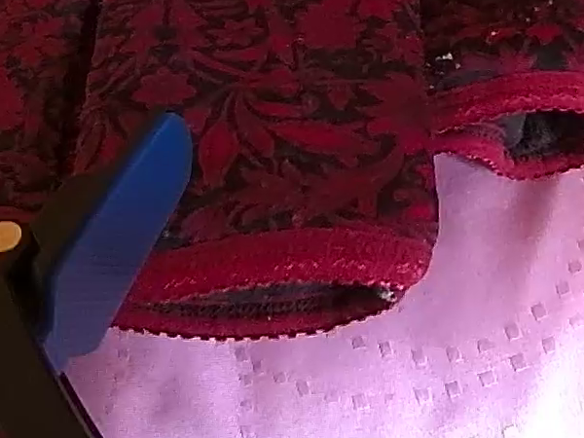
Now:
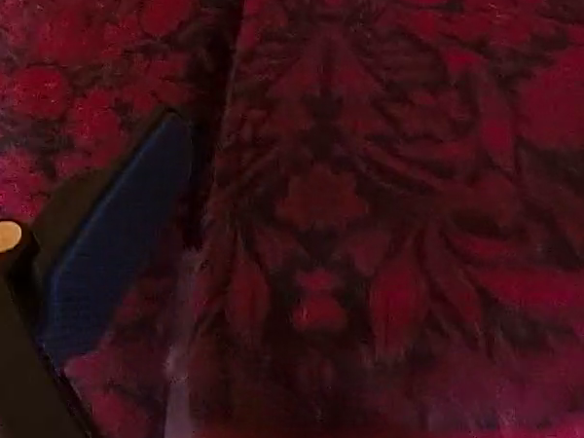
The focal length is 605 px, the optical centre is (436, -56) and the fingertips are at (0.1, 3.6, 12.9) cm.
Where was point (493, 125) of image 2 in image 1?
[279, 37]
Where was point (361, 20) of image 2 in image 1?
out of view
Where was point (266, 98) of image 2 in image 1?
[125, 28]
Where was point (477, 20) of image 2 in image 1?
out of view
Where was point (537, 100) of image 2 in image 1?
[310, 22]
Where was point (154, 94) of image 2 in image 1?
[38, 49]
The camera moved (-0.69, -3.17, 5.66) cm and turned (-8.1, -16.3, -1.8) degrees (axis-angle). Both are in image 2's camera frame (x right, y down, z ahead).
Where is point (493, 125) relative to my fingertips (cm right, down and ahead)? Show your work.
In image 1: (279, 37)
Lens distortion: small
With the camera's turn undone = (279, 37) rotated by (8.1, 16.3, 1.8) degrees = (454, -53)
Parallax in y = -53 - 125 = -178 px
Pixels from centre = -53 - (-56) = 3 px
Depth = (focal length * move down - pixels from centre * move ahead) / parallax = (605 * (-3.17) - 3 * 5.66) / (-178) = (-1917.85 - 16.98) / (-178) = -1934.83 / (-178) = 10.9 cm
Right of the camera ≈ 1.1 cm
Down from the camera ≈ 3.4 cm
From the fingertips = (right, down, depth) - fingertips = (1.1, 3.4, 10.9) - (0.1, 3.6, 12.9) = (1.0, -0.2, -2.0) cm
Is that point where the fingertips would close? yes
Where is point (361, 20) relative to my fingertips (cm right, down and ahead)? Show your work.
In image 1: out of view, so can't triangulate
Depth ≈ 12.5 cm
Right of the camera = (x - centre x) * depth / focal length = (361 - 436) * 12.5 / 605 = -1.5 cm
Down from the camera = (y - centre y) * depth / focal length = (20 - (-56)) * 12.5 / 605 = 1.6 cm
From the fingertips = (right, down, depth) - fingertips = (-1.5, 1.6, 12.5) - (0.1, 3.6, 12.9) = (-1.6, -2.0, -0.4) cm
Is that point where the fingertips would close? no
